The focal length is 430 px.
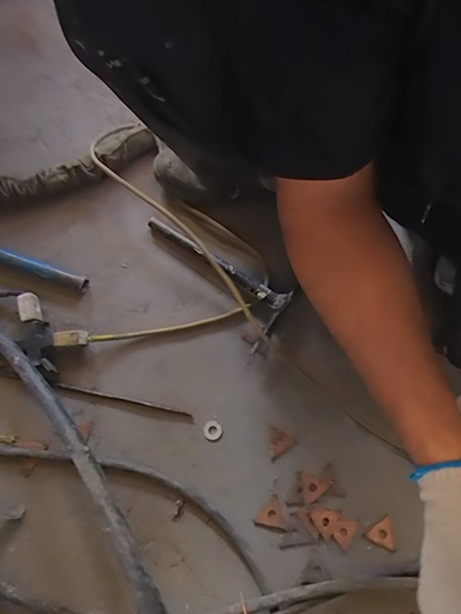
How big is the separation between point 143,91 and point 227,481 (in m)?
0.454

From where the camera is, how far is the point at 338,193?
1.034 ft

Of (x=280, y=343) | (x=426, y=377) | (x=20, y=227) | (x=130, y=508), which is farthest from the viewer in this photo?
(x=20, y=227)

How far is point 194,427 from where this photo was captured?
22.23 inches

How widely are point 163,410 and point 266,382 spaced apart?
5.64 inches

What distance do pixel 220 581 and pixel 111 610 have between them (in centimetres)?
13.1

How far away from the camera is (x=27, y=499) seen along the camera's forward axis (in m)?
0.529

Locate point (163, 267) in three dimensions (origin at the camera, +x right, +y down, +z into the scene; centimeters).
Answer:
(-9.9, -5.8, 63.5)

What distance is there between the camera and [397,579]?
51.4 centimetres

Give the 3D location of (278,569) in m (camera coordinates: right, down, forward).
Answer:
(0.058, 0.318, 0.517)

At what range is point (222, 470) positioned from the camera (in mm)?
550

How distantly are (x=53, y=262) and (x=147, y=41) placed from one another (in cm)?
46.5

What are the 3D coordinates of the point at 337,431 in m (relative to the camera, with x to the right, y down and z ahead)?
(0.141, 0.164, 0.564)

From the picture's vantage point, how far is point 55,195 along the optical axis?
26.38 inches

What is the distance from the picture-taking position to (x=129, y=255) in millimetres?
646

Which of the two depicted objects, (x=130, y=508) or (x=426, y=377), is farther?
(x=130, y=508)

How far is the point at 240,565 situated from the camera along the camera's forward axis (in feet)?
1.688

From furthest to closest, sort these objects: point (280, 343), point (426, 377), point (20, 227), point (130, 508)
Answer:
1. point (20, 227)
2. point (280, 343)
3. point (130, 508)
4. point (426, 377)

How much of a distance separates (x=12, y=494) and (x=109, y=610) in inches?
7.09

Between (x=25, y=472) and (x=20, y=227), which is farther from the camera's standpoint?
(x=20, y=227)

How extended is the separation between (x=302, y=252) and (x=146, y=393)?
336 mm

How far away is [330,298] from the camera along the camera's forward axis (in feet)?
1.029

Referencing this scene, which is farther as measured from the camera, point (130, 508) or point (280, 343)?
point (280, 343)
